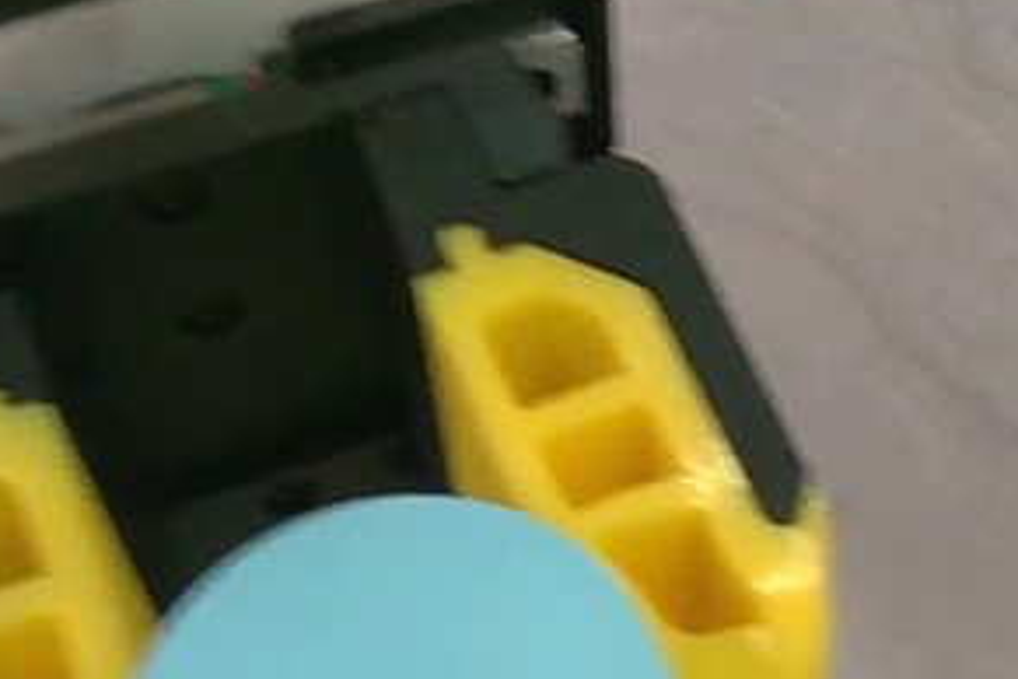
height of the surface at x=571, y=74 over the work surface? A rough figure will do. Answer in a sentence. Relative to the work surface, the height of the surface at x=571, y=74 is 26 cm.
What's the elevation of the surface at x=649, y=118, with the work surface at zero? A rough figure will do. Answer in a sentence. Relative to the work surface, the height of the surface at x=649, y=118 is 0 cm.
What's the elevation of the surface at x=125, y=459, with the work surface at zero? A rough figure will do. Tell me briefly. The surface at x=125, y=459 is 24 cm above the work surface.
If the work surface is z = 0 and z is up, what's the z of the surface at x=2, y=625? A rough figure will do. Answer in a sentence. Relative to the work surface, the height of the surface at x=2, y=625 is 27 cm.
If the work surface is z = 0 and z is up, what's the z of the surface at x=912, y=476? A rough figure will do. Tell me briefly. The surface at x=912, y=476 is 0 cm above the work surface.
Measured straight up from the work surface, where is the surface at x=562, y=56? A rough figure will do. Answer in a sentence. Relative to the work surface, the height of the surface at x=562, y=56 is 26 cm.
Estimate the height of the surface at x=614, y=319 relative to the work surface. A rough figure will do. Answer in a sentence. Measured up from the work surface, the surface at x=614, y=319 is at 27 cm.
